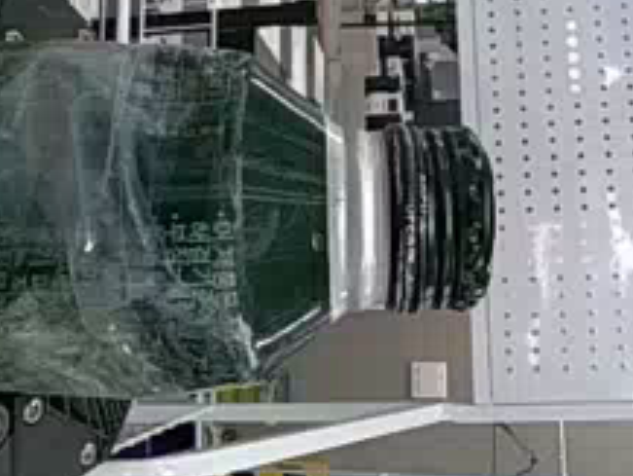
So how far away from us is the spot at (86, 249) in this picture? A rough figure will do. Answer: roughly 92 mm
Measure how far the spot at (182, 311) and the spot at (10, 238) are from each other. A rough figure will do. Answer: roughly 26 mm
Give me the direct distance from the spot at (118, 319) to the spot at (86, 249). A rough figure will do. Answer: roughly 11 mm
The spot at (176, 346) is how far from the camera? A rough figure will do. Answer: roughly 97 mm
Find the depth of the spot at (10, 238). A rough figure will do. Answer: roughly 94 mm
